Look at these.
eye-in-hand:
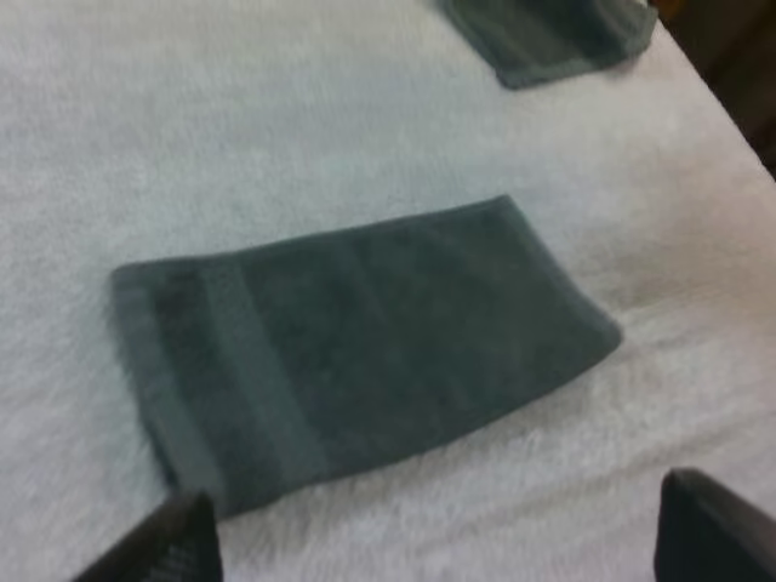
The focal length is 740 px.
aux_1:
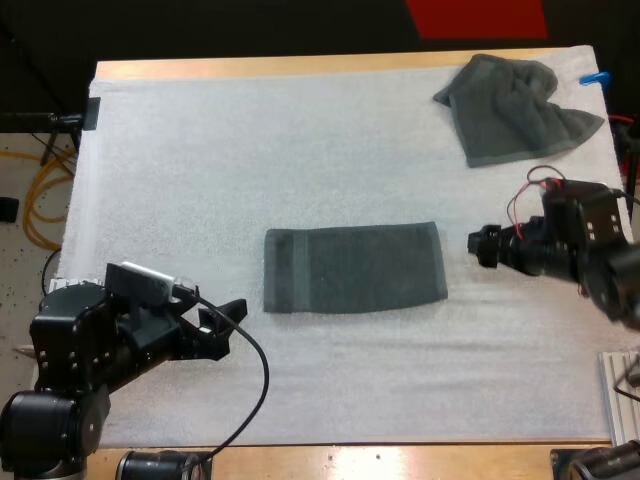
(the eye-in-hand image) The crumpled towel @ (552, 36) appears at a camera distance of 579 millimeters.
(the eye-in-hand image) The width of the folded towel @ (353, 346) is 139 millimeters.
